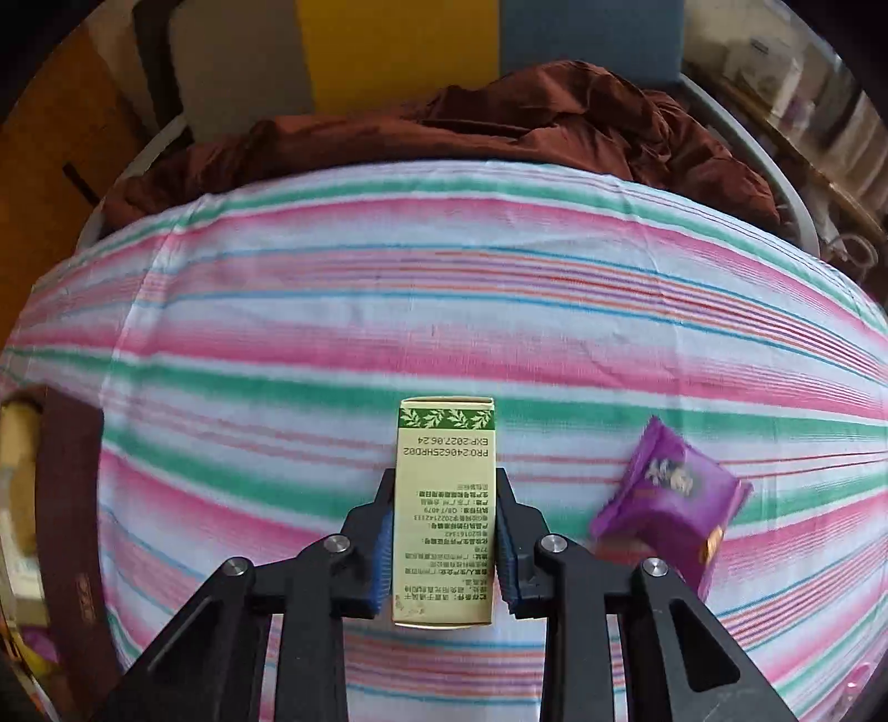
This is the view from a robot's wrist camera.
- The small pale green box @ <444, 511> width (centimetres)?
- Probably around 2.9 cm.
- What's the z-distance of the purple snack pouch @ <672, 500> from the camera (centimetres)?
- Maybe 9.4 cm.
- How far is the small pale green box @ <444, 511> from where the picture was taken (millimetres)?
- That's 92 mm.
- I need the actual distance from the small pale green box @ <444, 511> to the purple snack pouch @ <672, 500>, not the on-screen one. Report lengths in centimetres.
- 7.9 cm or so.
